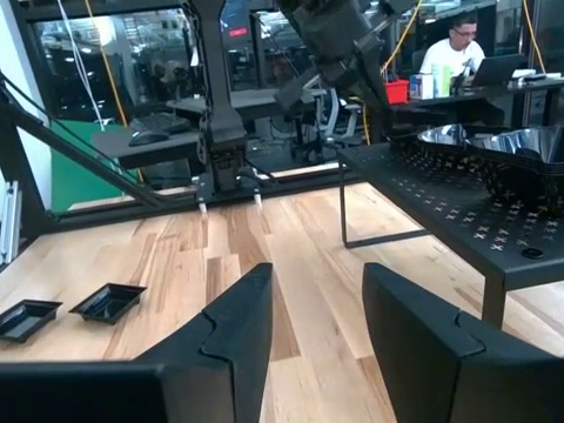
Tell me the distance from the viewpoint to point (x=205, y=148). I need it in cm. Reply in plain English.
Relative to the camera, point (x=205, y=148) sits at a depth of 71 cm.
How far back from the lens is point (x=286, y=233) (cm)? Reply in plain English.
From the viewpoint of this photo, point (x=286, y=233) is 59 cm away.
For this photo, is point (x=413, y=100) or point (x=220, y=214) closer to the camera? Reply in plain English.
Between point (x=413, y=100) and point (x=220, y=214), the one closer to the camera is point (x=220, y=214).
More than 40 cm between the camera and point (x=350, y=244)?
Yes.
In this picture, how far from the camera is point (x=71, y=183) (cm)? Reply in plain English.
Point (x=71, y=183) lies at roughly 234 cm from the camera.
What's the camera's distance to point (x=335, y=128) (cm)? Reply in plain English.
From where the picture was taken, point (x=335, y=128) is about 328 cm away.
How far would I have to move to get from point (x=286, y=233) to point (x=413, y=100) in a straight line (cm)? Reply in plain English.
The direct distance between point (x=286, y=233) and point (x=413, y=100) works out to 209 cm.
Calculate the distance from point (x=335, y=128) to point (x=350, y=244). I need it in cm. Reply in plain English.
As the crow flies, point (x=335, y=128) to point (x=350, y=244) is 287 cm.
